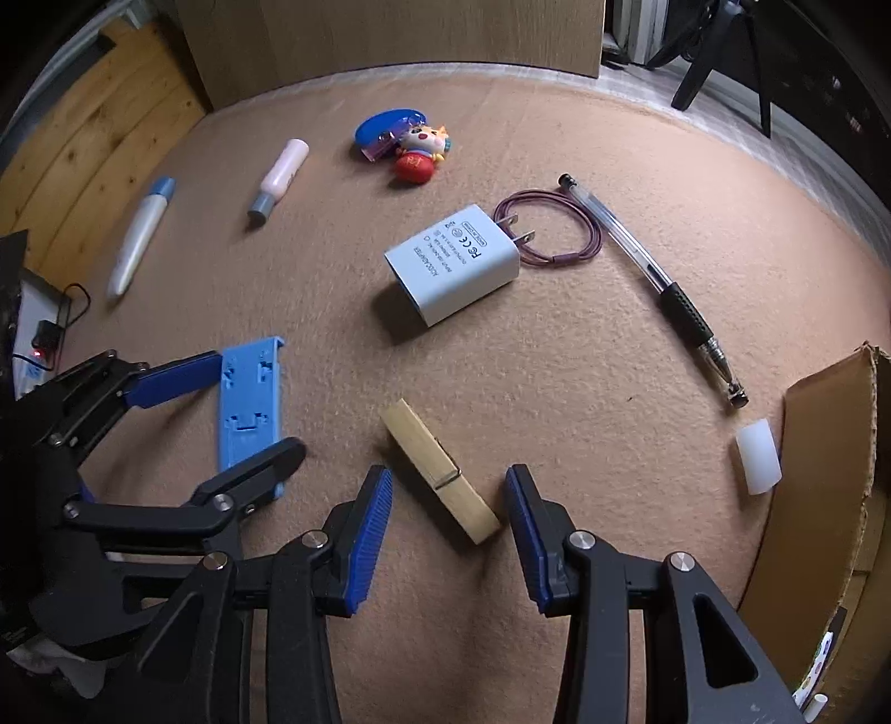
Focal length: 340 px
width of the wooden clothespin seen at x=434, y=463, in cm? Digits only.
1.3
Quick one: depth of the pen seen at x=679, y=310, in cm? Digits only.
12.5
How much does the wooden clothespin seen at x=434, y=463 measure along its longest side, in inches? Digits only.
2.4
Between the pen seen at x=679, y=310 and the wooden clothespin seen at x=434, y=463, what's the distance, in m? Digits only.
0.124
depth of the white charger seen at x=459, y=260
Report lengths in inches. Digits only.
5.0
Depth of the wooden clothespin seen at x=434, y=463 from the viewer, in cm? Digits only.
12.1
